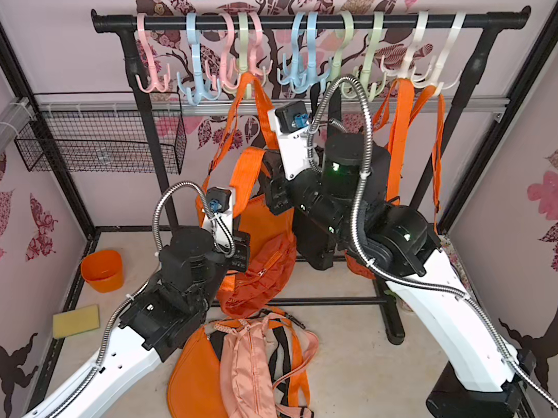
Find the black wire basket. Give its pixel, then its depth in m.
(151, 141), 0.716 m
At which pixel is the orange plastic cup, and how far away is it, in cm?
(98, 267), 112.6 cm
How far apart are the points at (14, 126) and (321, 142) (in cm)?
76.9
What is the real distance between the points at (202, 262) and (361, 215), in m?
0.202
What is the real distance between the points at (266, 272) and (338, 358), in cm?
29.4
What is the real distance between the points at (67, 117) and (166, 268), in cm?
68.7
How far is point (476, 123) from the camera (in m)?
1.015
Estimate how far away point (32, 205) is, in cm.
95.9
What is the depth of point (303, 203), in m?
0.485
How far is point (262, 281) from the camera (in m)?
0.870
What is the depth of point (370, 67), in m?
0.624
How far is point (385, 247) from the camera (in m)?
0.413
